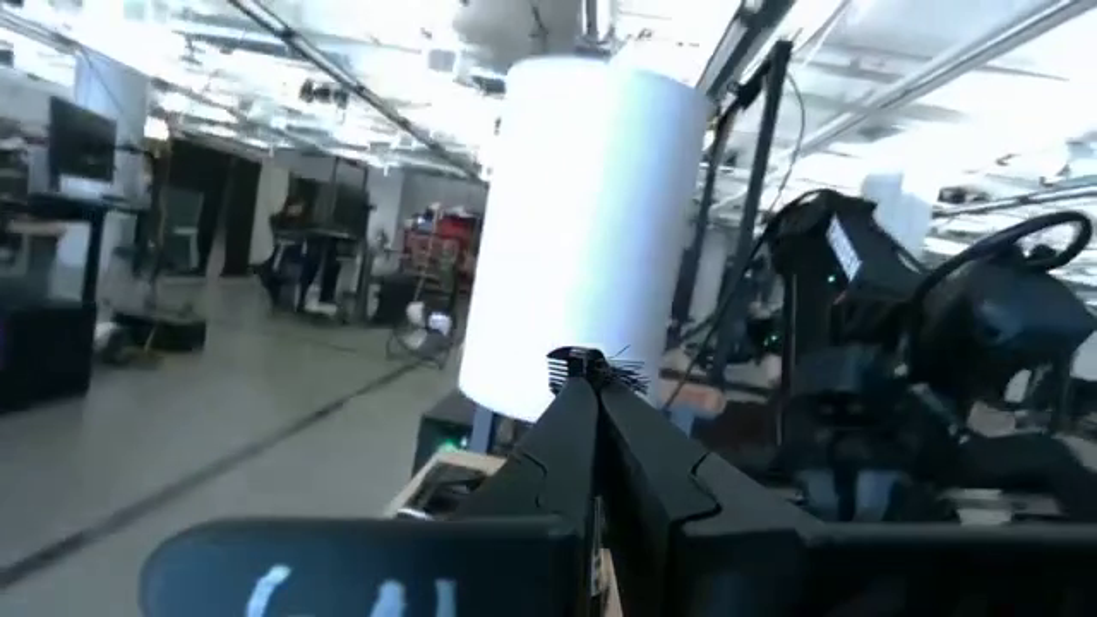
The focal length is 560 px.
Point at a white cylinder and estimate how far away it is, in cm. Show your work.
Location: (604, 122)
Opposite edges: (484, 228), (677, 260)
Apparent size = sqrt((677 - 484)**2 + (260 - 228)**2) = 196 px
Physical size ~ 14.7 cm
Distance = focal length * physical size / apparent size = 560 * 14.7 / 196 = 42.0 cm
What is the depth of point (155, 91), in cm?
381.1
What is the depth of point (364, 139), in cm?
453.0
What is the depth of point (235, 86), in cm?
417.4
